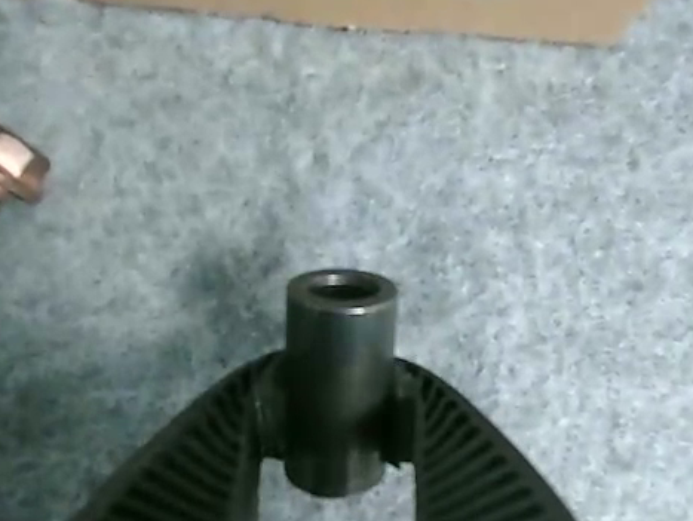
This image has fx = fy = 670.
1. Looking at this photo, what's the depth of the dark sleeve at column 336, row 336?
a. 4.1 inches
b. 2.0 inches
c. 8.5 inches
a.
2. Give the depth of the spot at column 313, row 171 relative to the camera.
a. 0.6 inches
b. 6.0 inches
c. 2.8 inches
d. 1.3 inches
b.
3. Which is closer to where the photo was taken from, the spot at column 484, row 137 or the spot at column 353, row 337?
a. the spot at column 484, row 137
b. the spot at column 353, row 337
b.
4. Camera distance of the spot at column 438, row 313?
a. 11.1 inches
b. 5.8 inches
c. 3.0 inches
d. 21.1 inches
b.
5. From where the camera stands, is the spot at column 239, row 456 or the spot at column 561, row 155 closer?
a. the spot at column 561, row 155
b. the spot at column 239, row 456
b.
